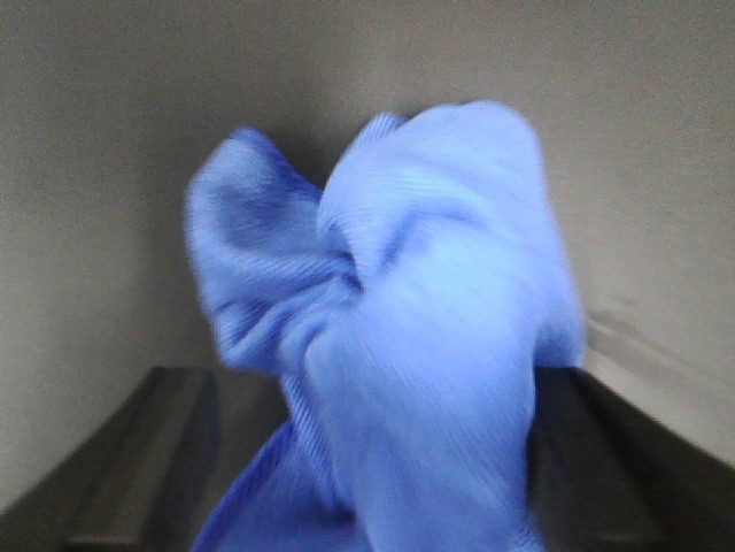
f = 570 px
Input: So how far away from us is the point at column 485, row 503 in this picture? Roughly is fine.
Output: roughly 101 mm
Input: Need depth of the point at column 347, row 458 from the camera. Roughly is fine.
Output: roughly 116 mm
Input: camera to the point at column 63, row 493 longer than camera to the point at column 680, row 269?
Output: no
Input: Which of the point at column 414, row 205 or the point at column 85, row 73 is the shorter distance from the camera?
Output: the point at column 414, row 205
